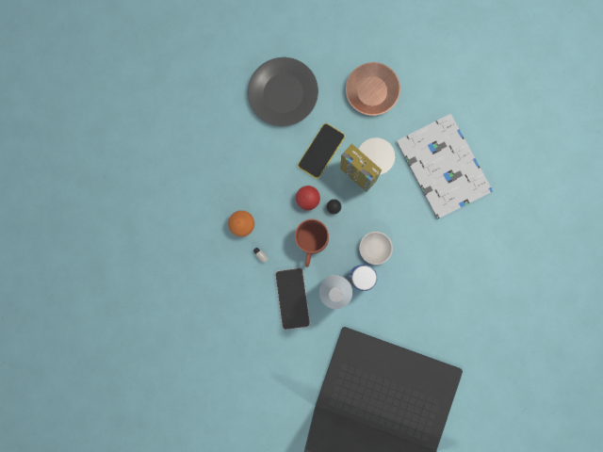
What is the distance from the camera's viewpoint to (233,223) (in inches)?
54.67

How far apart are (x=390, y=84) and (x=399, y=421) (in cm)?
87.6

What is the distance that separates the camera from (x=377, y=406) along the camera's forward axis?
1.379m

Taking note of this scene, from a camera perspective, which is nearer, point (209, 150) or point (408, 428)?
point (408, 428)

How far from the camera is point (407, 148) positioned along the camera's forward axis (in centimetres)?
142.2

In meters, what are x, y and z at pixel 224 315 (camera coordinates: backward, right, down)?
(-1.432, -0.203, 0.238)

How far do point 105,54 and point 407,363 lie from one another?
3.837 feet

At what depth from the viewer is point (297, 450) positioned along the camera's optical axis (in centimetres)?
139.4

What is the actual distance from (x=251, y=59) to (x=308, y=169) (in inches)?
13.54

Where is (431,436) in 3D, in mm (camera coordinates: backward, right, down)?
(-1367, 326, 531)

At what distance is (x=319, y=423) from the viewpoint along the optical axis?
51.80 inches

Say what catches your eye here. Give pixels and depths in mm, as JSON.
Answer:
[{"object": "box", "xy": [359, 168], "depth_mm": 1261}, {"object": "phone", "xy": [292, 298], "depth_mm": 1417}, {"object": "plate", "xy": [372, 88], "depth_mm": 1454}, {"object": "jar", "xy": [363, 277], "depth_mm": 1270}]

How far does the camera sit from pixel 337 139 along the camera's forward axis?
4.738 feet

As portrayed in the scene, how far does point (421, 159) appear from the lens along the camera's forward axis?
1.418 meters

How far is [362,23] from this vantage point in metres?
1.474

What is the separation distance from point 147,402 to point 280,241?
548 millimetres
